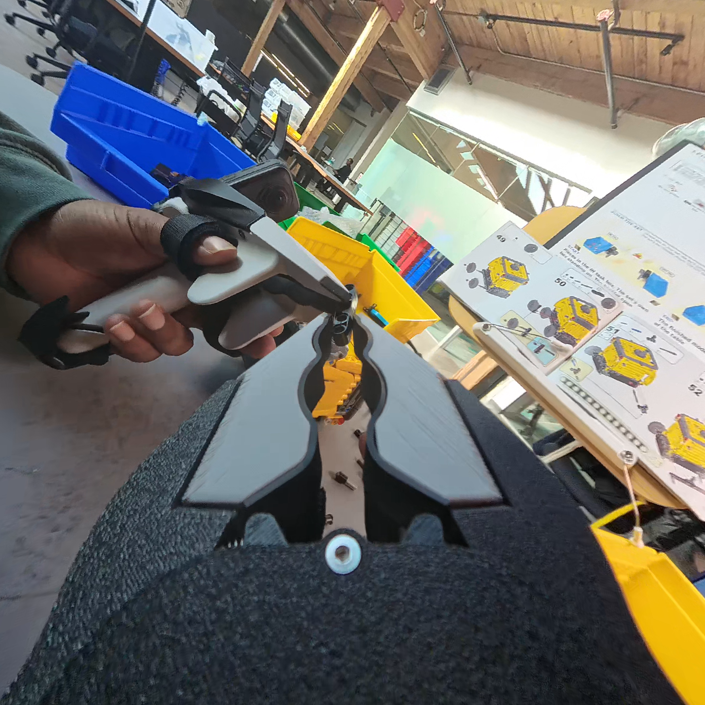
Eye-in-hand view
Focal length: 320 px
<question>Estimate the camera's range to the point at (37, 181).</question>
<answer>About 17.4 cm</answer>
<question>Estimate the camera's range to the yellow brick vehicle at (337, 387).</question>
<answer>About 28.0 cm</answer>
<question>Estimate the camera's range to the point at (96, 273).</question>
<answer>About 18.4 cm</answer>
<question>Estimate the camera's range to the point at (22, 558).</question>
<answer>About 13.0 cm</answer>
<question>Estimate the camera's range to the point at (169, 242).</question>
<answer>About 16.1 cm</answer>
